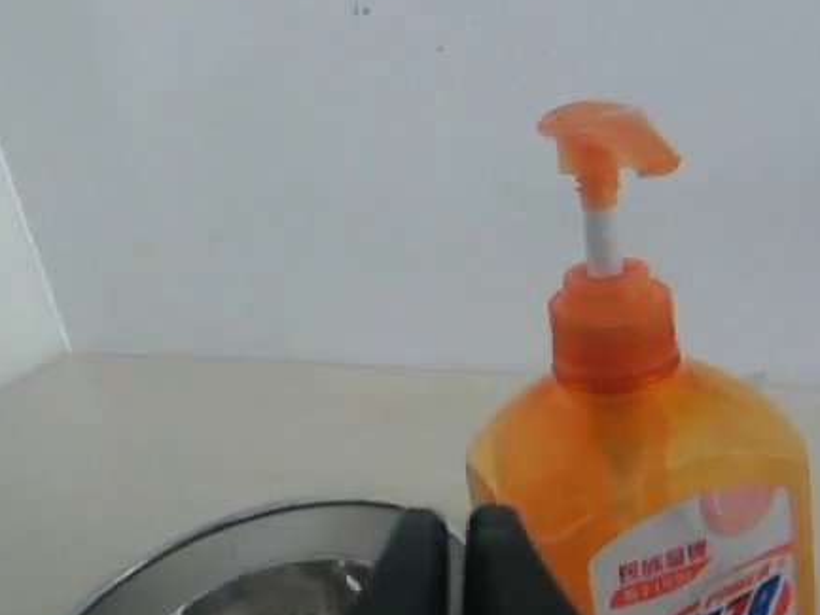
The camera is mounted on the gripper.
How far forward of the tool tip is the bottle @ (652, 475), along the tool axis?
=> Still 11.8 centimeters.
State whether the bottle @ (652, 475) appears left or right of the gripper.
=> Looks like right.
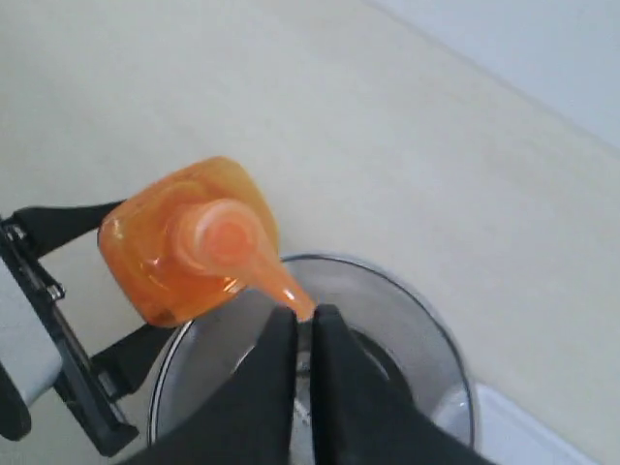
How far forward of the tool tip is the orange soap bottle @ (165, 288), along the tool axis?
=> Still 11.4 centimeters.
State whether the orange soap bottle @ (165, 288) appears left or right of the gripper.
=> Looks like left.
